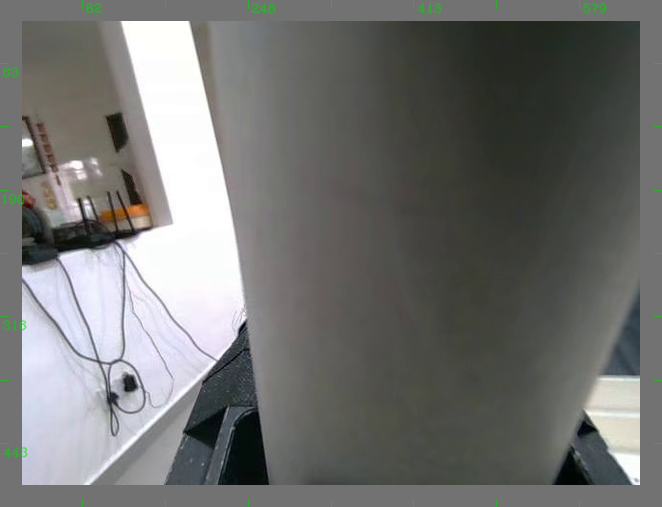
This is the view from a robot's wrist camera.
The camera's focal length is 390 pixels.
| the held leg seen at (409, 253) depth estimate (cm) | 5 |
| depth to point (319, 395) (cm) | 6 |
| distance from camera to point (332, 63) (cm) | 4 |
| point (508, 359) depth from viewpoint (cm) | 5 |
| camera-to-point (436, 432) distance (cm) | 6 |
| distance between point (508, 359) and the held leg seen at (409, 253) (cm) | 2 |
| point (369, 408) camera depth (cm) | 5 |
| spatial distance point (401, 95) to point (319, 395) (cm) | 4 |
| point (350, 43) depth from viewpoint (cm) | 4 |
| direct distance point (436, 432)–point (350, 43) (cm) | 5 |
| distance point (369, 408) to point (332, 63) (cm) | 4 |
